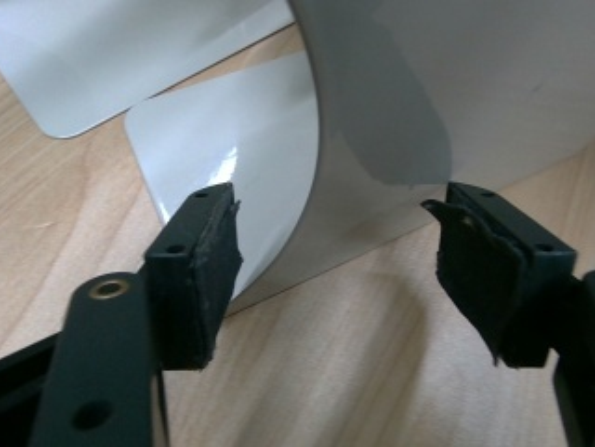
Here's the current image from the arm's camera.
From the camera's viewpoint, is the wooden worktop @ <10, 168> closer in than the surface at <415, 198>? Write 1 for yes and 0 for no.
0

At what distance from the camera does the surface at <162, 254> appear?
68 mm

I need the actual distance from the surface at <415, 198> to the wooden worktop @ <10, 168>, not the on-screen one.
124 mm

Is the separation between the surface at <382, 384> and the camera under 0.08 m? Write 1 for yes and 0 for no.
0

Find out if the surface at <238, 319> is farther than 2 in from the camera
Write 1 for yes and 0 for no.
1

